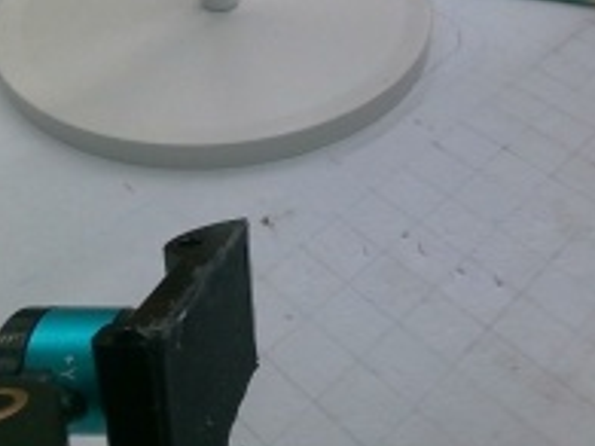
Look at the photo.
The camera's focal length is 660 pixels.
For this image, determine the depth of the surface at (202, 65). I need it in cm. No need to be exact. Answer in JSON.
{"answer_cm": 30}
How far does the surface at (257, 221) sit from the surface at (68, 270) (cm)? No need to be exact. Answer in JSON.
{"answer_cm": 7}
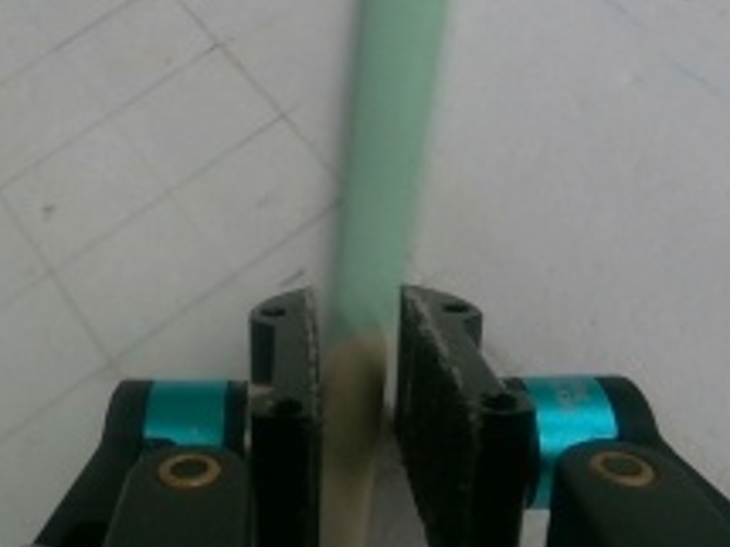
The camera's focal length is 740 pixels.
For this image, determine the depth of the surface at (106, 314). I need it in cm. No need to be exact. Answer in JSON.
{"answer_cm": 11}
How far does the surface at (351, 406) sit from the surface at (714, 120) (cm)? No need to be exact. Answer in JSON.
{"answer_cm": 8}
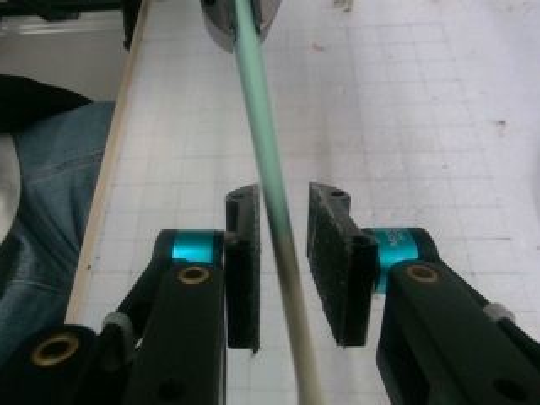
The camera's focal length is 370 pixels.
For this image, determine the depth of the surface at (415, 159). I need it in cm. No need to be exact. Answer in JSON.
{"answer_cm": 24}
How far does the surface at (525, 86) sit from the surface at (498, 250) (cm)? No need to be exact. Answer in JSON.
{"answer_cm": 13}
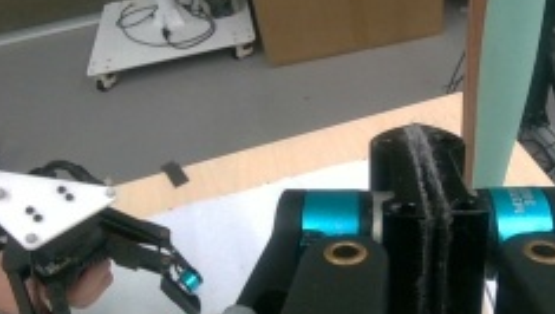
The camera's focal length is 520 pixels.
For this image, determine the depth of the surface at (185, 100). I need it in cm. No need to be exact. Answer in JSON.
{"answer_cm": 198}
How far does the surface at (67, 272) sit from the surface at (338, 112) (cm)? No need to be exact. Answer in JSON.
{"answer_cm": 143}
